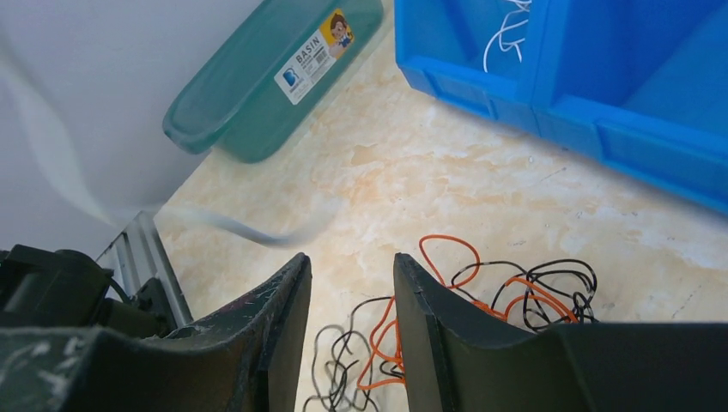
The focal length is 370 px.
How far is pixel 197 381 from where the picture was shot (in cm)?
4.8

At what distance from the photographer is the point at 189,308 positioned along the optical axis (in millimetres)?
400

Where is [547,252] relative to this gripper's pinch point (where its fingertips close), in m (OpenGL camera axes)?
(0.117, -0.007, -0.078)

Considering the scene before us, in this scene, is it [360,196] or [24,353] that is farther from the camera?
[360,196]

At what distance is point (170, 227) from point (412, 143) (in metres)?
0.388

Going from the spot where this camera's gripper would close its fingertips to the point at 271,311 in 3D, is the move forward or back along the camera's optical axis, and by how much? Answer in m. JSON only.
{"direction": "back", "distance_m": 0.062}

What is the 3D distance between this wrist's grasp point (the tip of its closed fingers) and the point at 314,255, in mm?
196

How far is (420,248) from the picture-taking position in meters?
0.280

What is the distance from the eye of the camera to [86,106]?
53.4cm

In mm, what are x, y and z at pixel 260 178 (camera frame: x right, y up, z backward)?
(-131, 37, -470)

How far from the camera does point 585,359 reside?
0.104 feet

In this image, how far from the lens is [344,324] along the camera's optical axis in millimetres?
279

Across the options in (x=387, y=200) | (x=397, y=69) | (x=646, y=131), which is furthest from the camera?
(x=397, y=69)

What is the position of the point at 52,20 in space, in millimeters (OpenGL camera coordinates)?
(-410, 248, -483)

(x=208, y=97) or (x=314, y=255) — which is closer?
(x=314, y=255)

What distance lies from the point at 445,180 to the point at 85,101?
53.9cm

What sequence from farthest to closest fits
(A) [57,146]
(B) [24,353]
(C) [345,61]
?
(A) [57,146], (C) [345,61], (B) [24,353]

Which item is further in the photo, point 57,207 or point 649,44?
point 57,207

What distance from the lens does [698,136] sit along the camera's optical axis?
0.163 m

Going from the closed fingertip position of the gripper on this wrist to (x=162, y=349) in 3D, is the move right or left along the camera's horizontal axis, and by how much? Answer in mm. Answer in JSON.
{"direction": "left", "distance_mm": 18}

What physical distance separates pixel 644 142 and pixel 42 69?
669 millimetres

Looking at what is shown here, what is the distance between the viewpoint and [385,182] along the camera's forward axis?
341 mm

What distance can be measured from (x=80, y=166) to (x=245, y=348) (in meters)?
0.647

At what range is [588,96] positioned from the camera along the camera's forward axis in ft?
0.741

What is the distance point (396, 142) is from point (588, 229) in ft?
0.632

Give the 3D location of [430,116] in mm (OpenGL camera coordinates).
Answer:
(64, 89, -358)

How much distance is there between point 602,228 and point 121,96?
0.633 m
